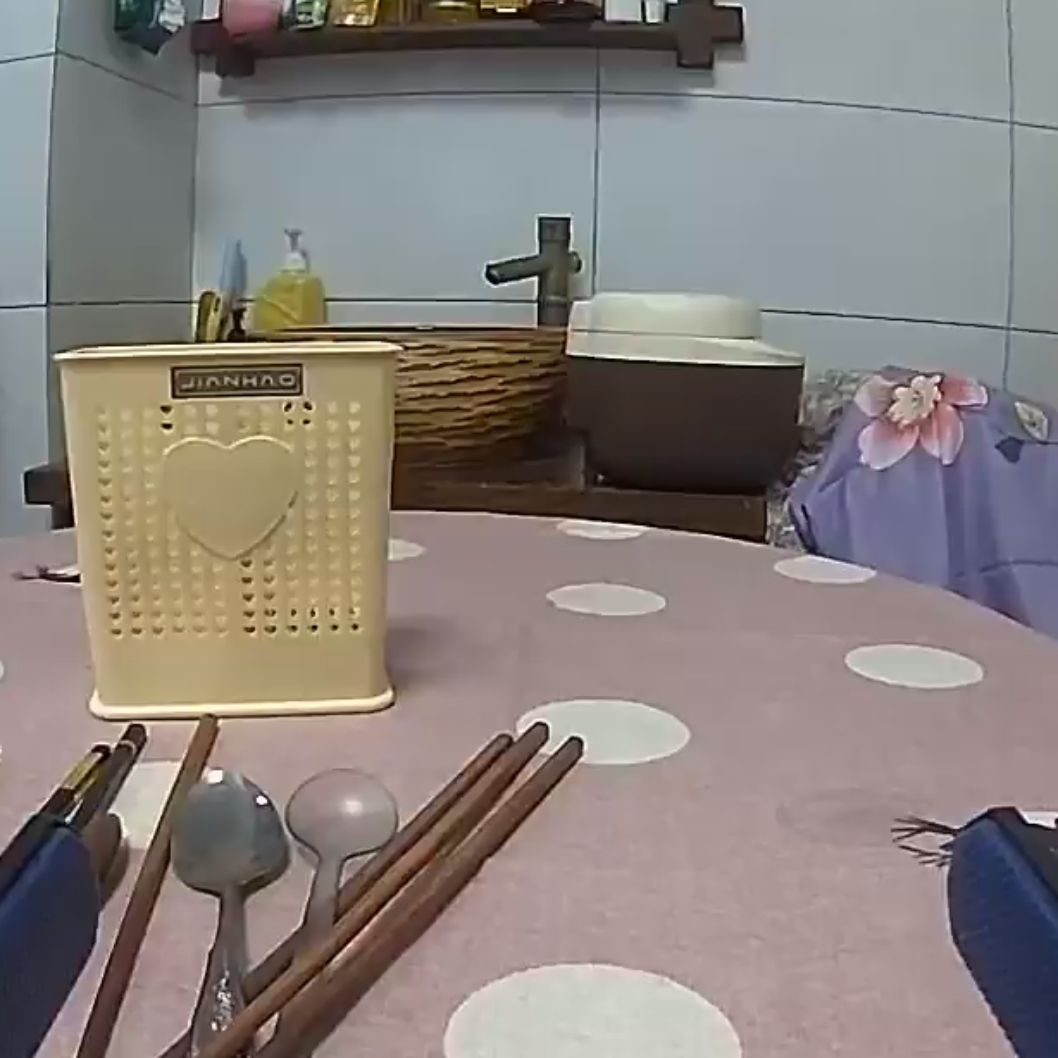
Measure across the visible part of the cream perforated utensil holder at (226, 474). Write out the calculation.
Real span ≈ 12.9 cm
Opposite edges: (78, 534), (387, 524)
Span in pixels = √((387 - 78)² + (534 - 524)²) = 309 px
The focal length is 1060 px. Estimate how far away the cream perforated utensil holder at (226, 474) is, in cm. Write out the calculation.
Depth = focal length × real span / span in pixels = 1060 × 12.9 / 309 = 44.3 cm
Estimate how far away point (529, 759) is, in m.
0.397
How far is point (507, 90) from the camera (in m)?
1.392
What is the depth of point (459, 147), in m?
1.416
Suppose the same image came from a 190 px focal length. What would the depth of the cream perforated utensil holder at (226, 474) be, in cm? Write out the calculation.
Depth = focal length × real span / span in pixels = 190 × 12.9 / 309 = 7.9 cm
